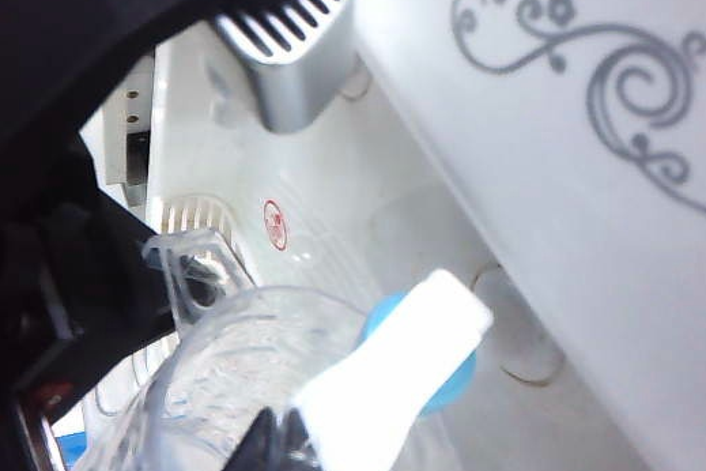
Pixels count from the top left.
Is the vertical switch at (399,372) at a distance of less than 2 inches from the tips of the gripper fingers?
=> yes
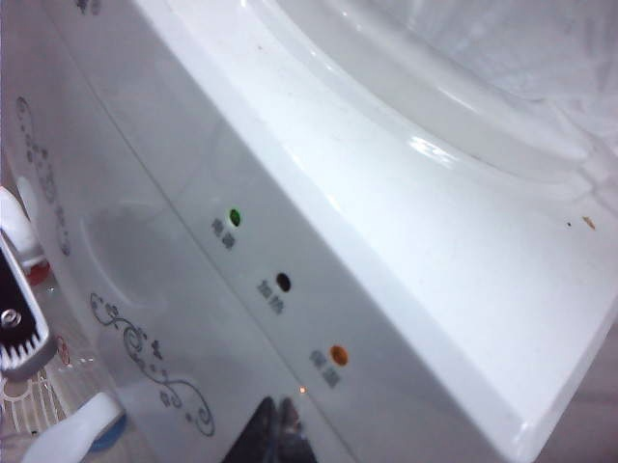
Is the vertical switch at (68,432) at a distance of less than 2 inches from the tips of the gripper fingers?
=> no
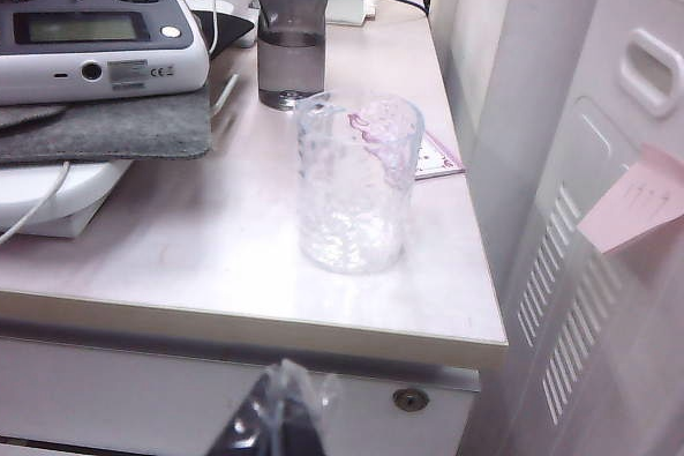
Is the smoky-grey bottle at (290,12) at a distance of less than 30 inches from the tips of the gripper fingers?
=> yes
